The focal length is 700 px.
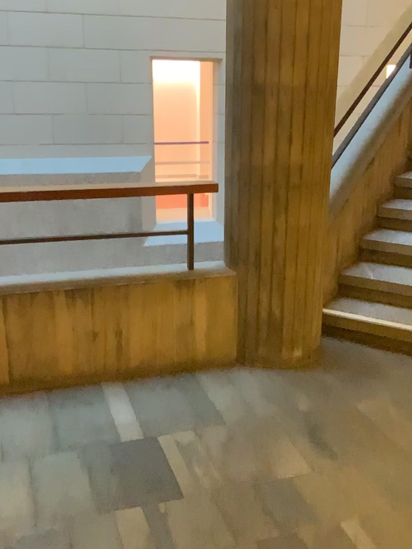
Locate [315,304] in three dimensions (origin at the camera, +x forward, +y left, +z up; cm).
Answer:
(356, -56, -15)

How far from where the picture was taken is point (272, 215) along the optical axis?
3.39 meters

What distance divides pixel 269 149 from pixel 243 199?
27cm

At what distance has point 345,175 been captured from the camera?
4330 mm

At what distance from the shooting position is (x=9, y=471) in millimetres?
2673

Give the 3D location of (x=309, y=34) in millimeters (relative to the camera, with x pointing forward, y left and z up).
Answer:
(3115, -461, 1074)

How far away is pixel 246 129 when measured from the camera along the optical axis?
3264mm

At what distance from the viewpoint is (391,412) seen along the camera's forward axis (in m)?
3.12

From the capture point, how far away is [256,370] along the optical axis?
11.7ft

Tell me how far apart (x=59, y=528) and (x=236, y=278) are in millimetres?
1555

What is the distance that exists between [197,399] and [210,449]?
0.46 metres

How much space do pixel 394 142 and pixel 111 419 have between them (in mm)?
2826

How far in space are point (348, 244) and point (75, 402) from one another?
2029mm

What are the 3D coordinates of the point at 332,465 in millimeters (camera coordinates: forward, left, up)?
(2709, -493, -746)

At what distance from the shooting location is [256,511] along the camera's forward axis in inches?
95.8

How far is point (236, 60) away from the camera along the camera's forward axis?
3187 millimetres

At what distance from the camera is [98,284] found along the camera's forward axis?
3.37 m
